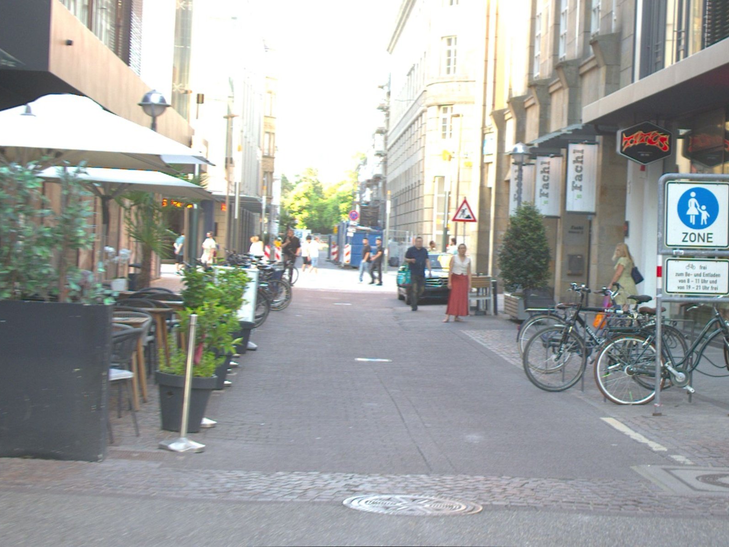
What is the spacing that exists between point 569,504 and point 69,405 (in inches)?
126

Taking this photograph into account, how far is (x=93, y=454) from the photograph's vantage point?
9.98 meters

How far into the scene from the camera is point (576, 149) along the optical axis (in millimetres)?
37175

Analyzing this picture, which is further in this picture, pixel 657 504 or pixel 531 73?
pixel 531 73

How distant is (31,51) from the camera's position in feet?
69.0

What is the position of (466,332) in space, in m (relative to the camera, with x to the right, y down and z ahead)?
(1.92, 1.09, 29.29)

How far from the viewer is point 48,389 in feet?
32.5

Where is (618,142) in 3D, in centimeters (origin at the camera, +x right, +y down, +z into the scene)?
(534, -272, 3275)

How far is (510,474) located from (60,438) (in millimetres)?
3060

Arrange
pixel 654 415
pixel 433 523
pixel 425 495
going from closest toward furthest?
1. pixel 433 523
2. pixel 425 495
3. pixel 654 415

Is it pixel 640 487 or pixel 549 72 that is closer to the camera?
pixel 640 487

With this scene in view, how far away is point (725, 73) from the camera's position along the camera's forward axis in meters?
20.4

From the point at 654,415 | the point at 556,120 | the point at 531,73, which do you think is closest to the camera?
the point at 654,415

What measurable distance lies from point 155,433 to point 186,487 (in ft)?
8.90

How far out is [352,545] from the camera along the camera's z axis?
303 inches

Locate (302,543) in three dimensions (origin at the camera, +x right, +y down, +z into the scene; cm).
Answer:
(-31, 134, 782)

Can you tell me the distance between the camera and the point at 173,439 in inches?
467

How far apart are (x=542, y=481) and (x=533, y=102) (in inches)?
1474

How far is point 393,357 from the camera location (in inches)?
906

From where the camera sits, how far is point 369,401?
1543cm

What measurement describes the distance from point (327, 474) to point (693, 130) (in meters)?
19.4

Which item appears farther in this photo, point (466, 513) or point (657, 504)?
point (657, 504)

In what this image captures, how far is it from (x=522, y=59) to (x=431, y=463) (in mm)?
42302
